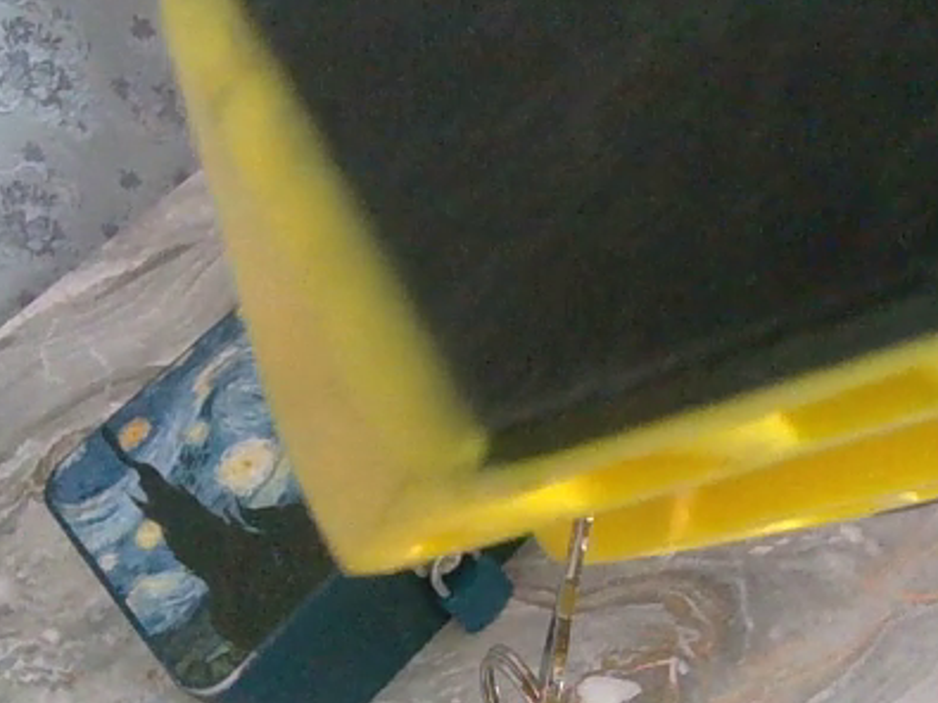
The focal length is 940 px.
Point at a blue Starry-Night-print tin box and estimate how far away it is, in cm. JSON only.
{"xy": [176, 499], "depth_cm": 32.2}
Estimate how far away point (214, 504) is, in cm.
31.7
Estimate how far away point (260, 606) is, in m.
0.290
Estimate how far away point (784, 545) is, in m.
0.333
